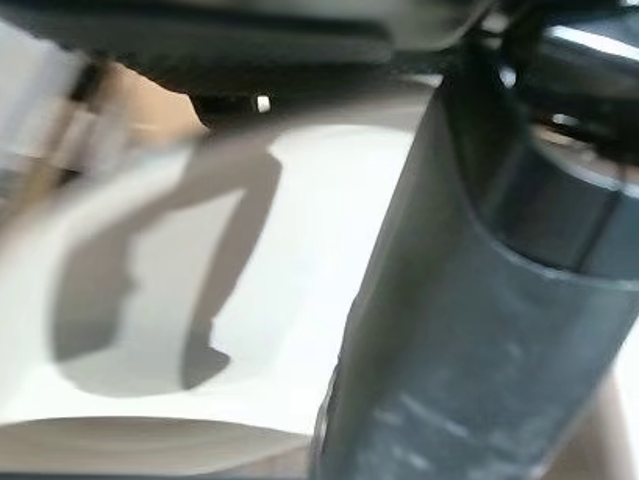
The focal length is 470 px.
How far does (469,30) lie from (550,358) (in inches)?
1.55

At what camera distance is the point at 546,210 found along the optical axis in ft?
0.153

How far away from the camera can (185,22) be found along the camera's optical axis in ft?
0.176

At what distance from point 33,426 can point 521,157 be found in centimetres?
14.9

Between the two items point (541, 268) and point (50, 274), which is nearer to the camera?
point (541, 268)

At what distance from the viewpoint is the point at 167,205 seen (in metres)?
0.127

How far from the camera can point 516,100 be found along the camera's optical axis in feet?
0.158

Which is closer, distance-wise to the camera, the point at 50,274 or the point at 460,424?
the point at 460,424

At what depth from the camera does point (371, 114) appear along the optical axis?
119 mm

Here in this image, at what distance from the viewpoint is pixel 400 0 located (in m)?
0.048

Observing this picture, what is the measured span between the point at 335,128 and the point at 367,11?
0.072 metres

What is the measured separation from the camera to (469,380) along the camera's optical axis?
0.200ft

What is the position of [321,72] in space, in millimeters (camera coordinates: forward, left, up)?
(67, 0, 23)

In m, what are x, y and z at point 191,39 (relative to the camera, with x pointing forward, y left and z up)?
(0.057, 0.015, 0.023)

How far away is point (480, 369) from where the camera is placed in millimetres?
59

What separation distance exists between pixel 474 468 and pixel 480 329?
1.02 inches

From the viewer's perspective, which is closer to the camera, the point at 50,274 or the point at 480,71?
the point at 480,71

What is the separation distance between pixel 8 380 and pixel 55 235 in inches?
1.71

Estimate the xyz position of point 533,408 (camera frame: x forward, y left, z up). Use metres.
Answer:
(0.060, -0.028, -0.022)

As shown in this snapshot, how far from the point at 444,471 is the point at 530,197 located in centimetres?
4.6

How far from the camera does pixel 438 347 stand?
61 mm
